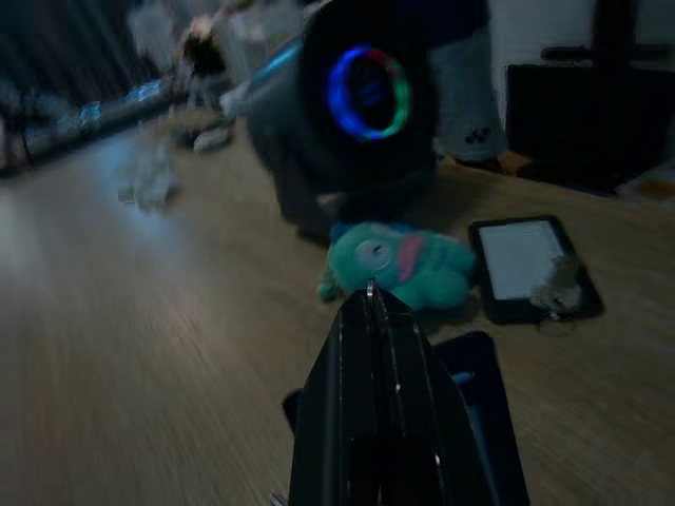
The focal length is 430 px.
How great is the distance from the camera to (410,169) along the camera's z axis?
1.170 feet

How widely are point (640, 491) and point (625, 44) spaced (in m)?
1.047

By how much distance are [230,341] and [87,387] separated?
0.114 m

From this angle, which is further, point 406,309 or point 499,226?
point 499,226

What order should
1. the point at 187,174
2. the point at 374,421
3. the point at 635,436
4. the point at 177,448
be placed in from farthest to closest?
the point at 187,174 → the point at 177,448 → the point at 635,436 → the point at 374,421

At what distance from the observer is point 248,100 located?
35.8 centimetres

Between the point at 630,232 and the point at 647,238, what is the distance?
1.2 cm

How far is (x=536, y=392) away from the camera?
8.66 inches

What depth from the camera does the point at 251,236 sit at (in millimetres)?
442

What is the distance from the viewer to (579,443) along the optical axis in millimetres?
194

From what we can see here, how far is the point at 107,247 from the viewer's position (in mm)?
519

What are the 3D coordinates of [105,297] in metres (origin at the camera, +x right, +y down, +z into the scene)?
(-0.234, 0.047, 0.419)

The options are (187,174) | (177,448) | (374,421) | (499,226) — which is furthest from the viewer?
(187,174)

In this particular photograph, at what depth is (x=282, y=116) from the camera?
32.1 centimetres

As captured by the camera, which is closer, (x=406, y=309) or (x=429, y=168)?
(x=406, y=309)

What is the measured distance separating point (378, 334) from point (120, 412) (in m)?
0.274

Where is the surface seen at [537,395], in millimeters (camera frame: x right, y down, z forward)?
(99, 75, 218)

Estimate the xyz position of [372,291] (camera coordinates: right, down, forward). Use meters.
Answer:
(0.008, 0.011, 0.110)

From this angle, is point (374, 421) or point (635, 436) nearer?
point (374, 421)

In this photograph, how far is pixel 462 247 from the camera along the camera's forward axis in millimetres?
303

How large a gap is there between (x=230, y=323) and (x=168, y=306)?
7.9 centimetres

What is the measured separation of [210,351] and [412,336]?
0.868ft

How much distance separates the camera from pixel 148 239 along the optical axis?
505 millimetres
